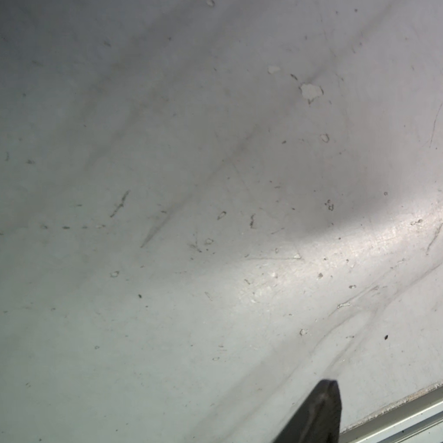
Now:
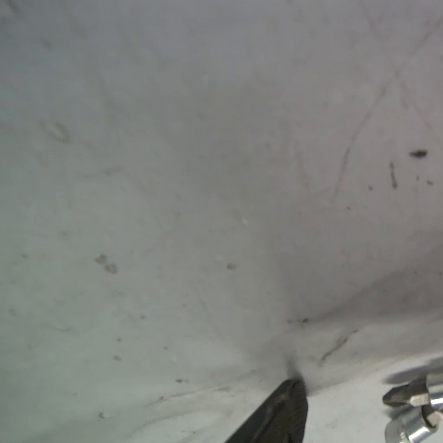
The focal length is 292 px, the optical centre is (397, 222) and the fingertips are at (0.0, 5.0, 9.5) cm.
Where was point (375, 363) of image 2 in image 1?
out of view
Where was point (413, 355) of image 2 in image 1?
out of view
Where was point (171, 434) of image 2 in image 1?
[338, 343]
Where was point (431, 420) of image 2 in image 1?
out of view
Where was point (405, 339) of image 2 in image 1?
out of view
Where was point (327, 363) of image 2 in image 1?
[430, 251]
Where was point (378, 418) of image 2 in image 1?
out of view
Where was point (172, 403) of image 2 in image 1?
[344, 309]
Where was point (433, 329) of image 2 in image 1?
out of view
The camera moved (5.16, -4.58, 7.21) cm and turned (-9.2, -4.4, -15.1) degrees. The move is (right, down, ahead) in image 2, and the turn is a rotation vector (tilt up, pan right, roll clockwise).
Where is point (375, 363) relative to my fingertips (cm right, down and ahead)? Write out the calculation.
Match in image 1: out of view, so can't triangulate
Depth ≈ 9.2 cm
Right of the camera ≈ -0.7 cm
Down from the camera ≈ 4.2 cm
Offset = (right, down, depth) − fingertips = (-0.7, 4.2, 9.2) − (0.0, 5.0, 9.5) = (-0.7, -0.8, -0.3) cm
Would the fingertips close on that exact spot? yes
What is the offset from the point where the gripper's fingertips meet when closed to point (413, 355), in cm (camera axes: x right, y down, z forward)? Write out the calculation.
Match in image 1: out of view, so can't triangulate
Depth ≈ 9.1 cm
Right of the camera ≈ 0.5 cm
Down from the camera ≈ 3.9 cm
Offset = (right, down, depth) − fingertips = (0.5, 3.9, 9.1) − (0.0, 5.0, 9.5) = (0.5, -1.1, -0.4) cm
Would the fingertips close on that exact spot? maybe
